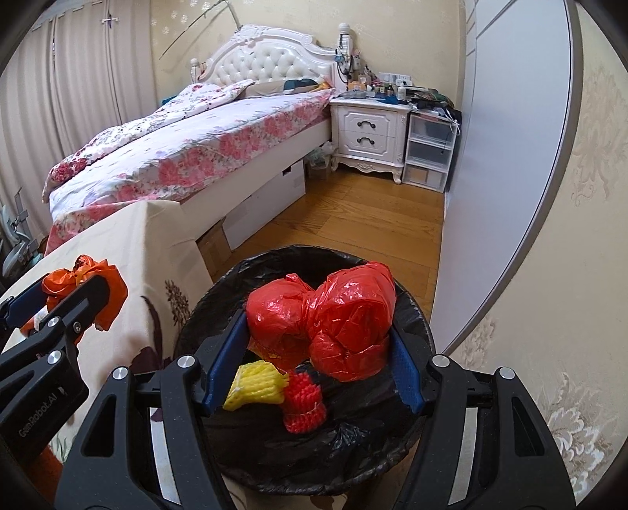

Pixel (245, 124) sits 0.89 m from the camera.
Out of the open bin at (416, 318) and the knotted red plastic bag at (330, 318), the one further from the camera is the open bin.
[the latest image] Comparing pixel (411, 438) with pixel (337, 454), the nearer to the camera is pixel (411, 438).
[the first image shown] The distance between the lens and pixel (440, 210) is 1.36 m.
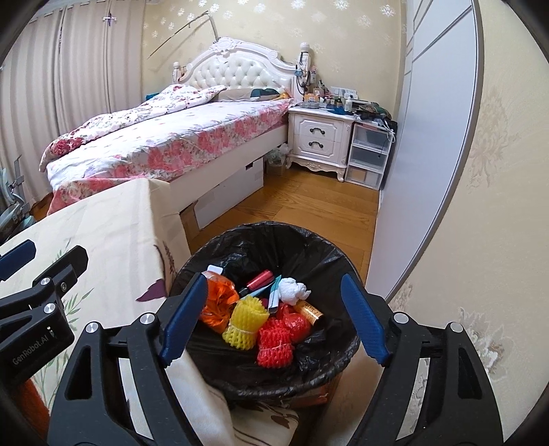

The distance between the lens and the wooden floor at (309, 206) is 1.42 m.
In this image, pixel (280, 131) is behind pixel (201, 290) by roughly 1.49 m.
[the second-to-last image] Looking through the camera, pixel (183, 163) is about 0.68 m away.
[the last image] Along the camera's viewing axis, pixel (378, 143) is 1.44 m out.
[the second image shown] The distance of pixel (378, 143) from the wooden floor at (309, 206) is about 0.77 m.
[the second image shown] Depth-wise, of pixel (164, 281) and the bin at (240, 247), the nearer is pixel (164, 281).
